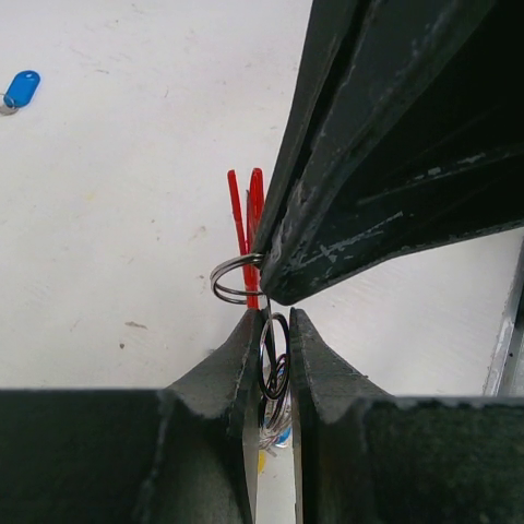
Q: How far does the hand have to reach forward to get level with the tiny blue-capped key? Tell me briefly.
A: 286 mm or so.
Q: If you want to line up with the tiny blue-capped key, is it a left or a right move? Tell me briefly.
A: It's left for the tiny blue-capped key.
